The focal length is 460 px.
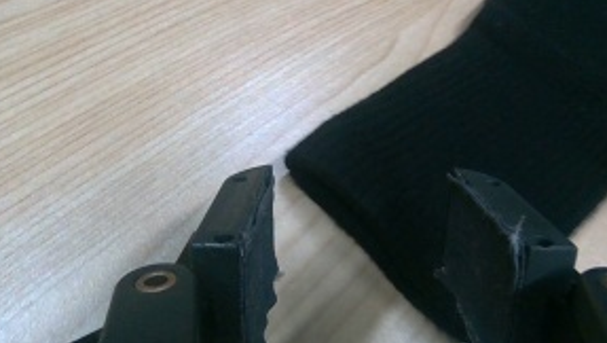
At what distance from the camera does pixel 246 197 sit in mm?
87

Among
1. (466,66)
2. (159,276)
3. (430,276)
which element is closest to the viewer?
(159,276)

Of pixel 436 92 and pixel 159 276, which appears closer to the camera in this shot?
pixel 159 276

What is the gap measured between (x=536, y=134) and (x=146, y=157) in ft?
0.416

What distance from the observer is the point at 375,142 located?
14.0 centimetres

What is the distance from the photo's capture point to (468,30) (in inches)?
6.97

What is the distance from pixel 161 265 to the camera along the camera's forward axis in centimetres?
7.5

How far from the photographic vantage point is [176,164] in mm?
129

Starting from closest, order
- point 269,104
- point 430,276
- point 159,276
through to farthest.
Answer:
point 159,276
point 430,276
point 269,104

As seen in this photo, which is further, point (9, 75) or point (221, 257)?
point (9, 75)

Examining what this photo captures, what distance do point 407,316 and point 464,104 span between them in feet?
0.250

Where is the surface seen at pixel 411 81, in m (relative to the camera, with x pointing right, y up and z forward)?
(0.037, 0.031, 0.158)

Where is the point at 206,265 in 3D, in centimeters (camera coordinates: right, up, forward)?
(-1.5, -1.5, 7.3)

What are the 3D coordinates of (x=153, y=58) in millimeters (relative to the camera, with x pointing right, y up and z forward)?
(-46, 35, 146)

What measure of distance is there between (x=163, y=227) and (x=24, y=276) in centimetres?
3.3

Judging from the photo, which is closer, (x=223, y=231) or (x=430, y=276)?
(x=223, y=231)

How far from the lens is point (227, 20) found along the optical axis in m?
0.159

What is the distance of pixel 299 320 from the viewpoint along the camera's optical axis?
0.114 metres

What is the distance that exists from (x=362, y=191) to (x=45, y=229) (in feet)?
0.271

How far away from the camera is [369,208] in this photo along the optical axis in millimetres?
129

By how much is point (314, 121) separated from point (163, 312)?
0.091m

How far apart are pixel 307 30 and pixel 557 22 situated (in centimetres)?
10.7

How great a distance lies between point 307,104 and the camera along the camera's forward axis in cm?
14.7
